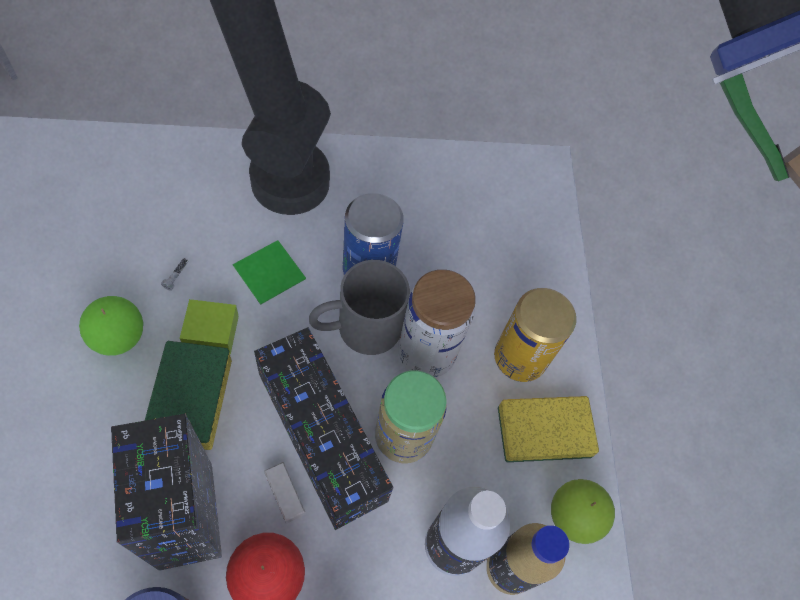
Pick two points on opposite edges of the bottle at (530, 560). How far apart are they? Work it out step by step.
Real size ≈ 5.1 cm
Edge pixels: (508, 538), (549, 579)
Apparent size = √((549 − 508)² + (579 − 538)²) = 58 px
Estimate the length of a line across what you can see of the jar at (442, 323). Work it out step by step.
Real size ≈ 6.7 cm
Edge pixels: (405, 314), (467, 329)
Apparent size = √((467 − 405)² + (329 − 314)²) = 64 px
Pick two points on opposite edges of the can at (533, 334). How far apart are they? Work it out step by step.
Real size ≈ 6.1 cm
Edge pixels: (508, 321), (559, 348)
Apparent size = √((559 − 508)² + (348 − 321)²) = 58 px
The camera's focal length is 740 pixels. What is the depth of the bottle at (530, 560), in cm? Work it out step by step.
Depth = focal length × real size ÷ apparent size = 740 × 5.1 ÷ 58 = 65.1 cm
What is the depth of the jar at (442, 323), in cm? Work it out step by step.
Depth = focal length × real size ÷ apparent size = 740 × 6.7 ÷ 64 = 77.5 cm
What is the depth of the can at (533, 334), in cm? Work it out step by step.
Depth = focal length × real size ÷ apparent size = 740 × 6.1 ÷ 58 = 77.8 cm
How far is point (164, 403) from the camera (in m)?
0.796
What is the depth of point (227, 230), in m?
0.940
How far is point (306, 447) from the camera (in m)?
0.750
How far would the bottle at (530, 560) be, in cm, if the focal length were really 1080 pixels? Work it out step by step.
Depth = focal length × real size ÷ apparent size = 1080 × 5.1 ÷ 58 = 95.0 cm
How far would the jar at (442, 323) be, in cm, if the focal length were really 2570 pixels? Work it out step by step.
Depth = focal length × real size ÷ apparent size = 2570 × 6.7 ÷ 64 = 269.0 cm
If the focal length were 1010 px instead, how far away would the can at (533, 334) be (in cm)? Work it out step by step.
Depth = focal length × real size ÷ apparent size = 1010 × 6.1 ÷ 58 = 106.2 cm
